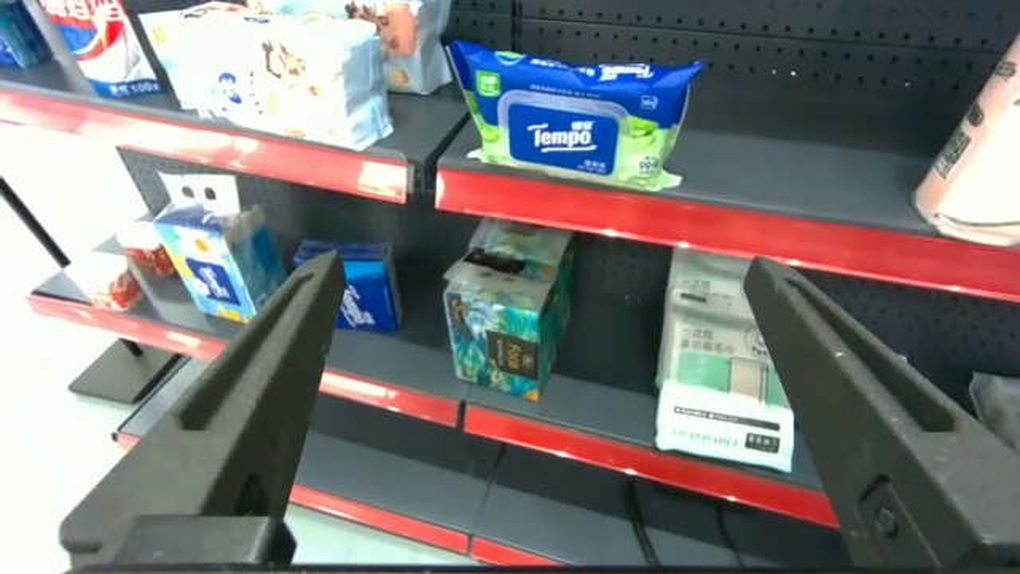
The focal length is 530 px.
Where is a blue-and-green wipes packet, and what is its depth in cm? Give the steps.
Pixel: (576, 110)
Edge pixels: (470, 108), (681, 127)
Apparent size = √((681 - 470)² + (127 - 108)²) = 212 px
Real size ≈ 18.2 cm
Depth = focal length · real size / apparent size = 530 · 18.2 / 212 = 45.5 cm
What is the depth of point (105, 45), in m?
0.57
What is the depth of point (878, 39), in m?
0.59
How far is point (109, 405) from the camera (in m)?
1.26
